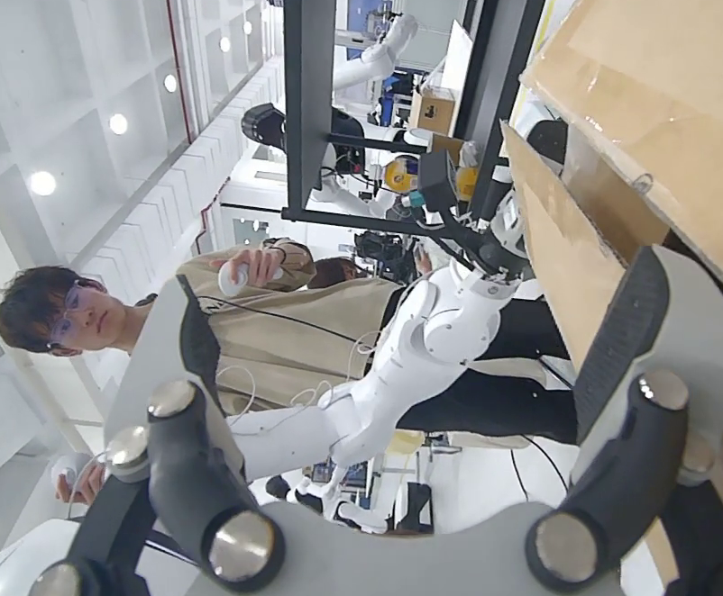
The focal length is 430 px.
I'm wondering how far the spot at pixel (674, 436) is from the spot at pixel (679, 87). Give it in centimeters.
about 12.3 cm
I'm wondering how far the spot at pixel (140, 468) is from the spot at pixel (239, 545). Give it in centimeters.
about 2.7 cm
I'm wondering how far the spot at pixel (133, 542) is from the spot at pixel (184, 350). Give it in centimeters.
about 3.4 cm
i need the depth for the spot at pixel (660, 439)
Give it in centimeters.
about 6.5 cm
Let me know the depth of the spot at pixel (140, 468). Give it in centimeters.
about 8.5 cm
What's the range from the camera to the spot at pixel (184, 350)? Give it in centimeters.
about 10.1 cm
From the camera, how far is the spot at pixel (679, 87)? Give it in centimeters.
about 12.7 cm
